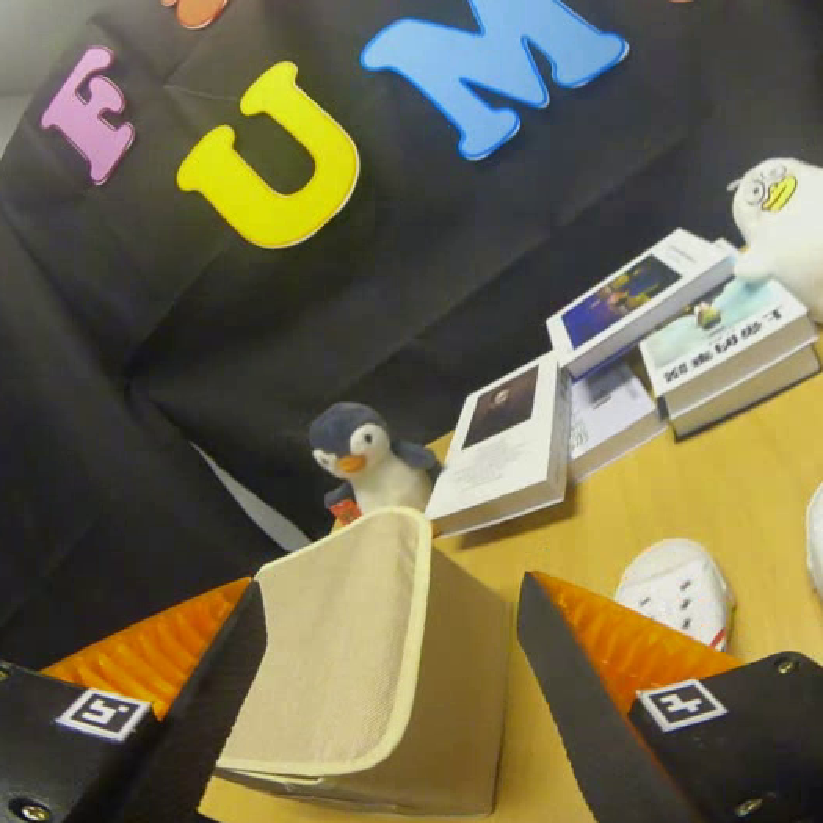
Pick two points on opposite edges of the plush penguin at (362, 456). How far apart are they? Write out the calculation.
Actual size ≈ 14.9 cm
Opposite edges: (315, 459), (431, 453)
Apparent size = √((431 - 315)² + (459 - 453)²) = 116 px
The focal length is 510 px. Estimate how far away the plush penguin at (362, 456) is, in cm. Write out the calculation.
Distance from the camera = focal length · actual size / apparent size = 510 · 14.9 / 116 = 65.5 cm
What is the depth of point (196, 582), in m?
0.991
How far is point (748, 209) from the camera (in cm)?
40.5
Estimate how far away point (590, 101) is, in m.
0.637
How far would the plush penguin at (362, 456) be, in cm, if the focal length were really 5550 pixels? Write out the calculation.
Distance from the camera = focal length · actual size / apparent size = 5550 · 14.9 / 116 = 712.9 cm
